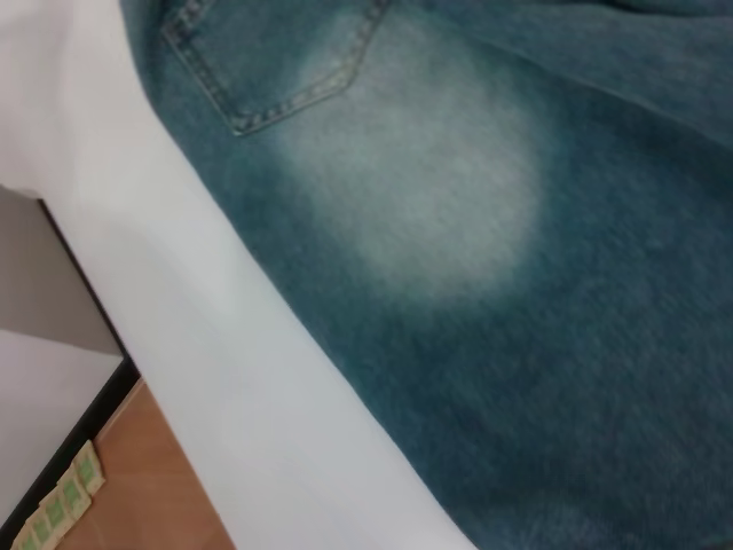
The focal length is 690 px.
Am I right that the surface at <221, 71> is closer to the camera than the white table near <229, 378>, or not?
no
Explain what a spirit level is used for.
A spirit level is used to check whether a surface is perfectly horizontal or vertical.
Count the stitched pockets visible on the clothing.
There is one stitched pocket visible.
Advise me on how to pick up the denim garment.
Pinch a fold or edge of the fabric firmly and lift slowly so it doesn't slip or drag.
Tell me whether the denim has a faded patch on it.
Yes, the denim has a large, pale faded patch.
